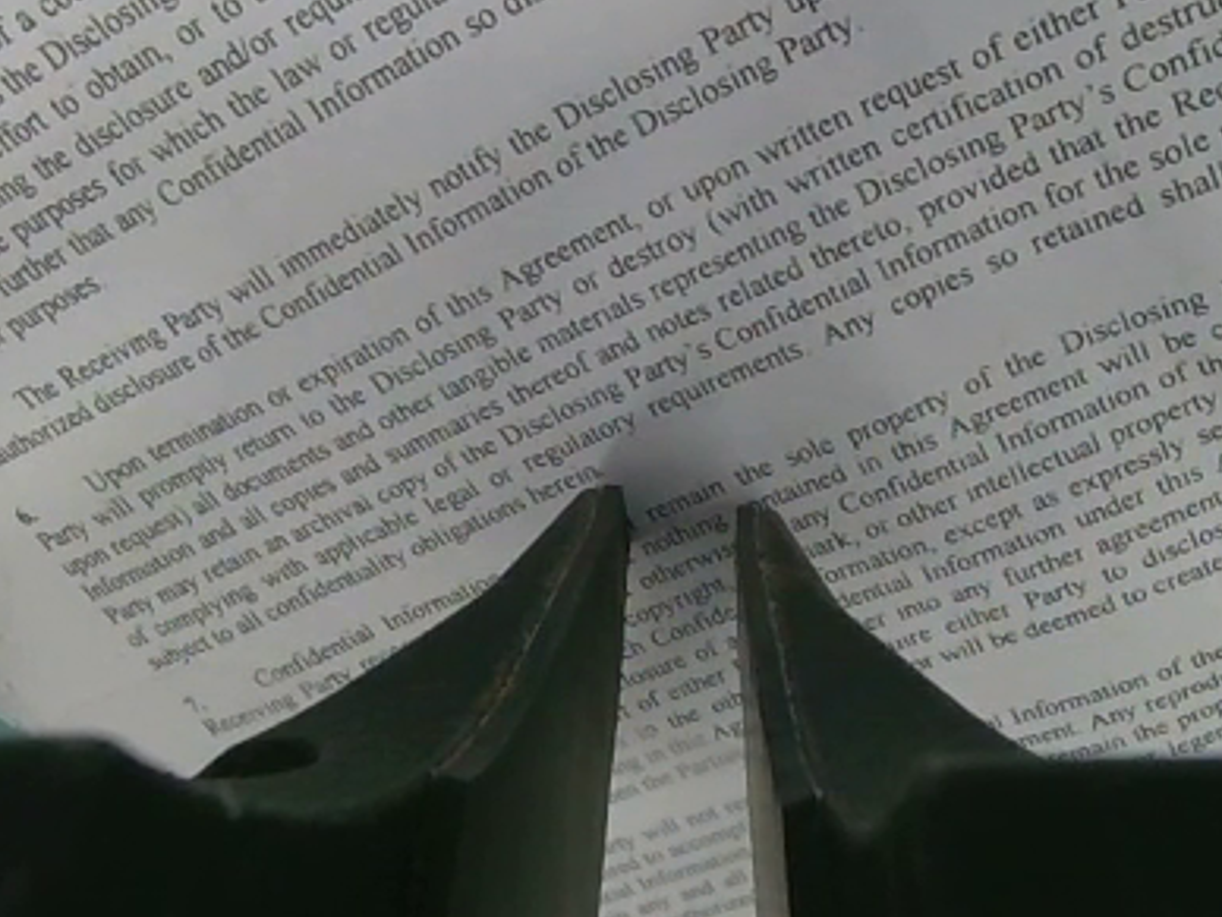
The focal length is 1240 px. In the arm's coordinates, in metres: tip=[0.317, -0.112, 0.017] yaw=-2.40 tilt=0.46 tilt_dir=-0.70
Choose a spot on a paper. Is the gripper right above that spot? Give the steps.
Paper: at (1018, 96)
Where the gripper would land: (679, 527)
Error right in the image ≈ 0.036 m
Error up in the image ≈ 0.053 m
Image right, in the arm's axes = (cos(yaw), sin(yaw)) = (cos(-2.40), sin(-2.40)) = (-0.737, -0.675)
Image up, in the arm's axes = (-sin(yaw), cos(yaw)) = (0.675, -0.737)
Move = error right × image right + error up × image up = 0.036 × (-0.737, -0.675) + 0.053 × (0.675, -0.737) = (0.009, -0.063) m
Target = tip + move = (0.317, -0.112) + (0.009, -0.063) = (0.326, -0.175) m
Length of the move = √(0.009² + (-0.063)²) = 0.064 m
Lined up (within 0.02 m)? 0.064 ≥ 0.02, so no
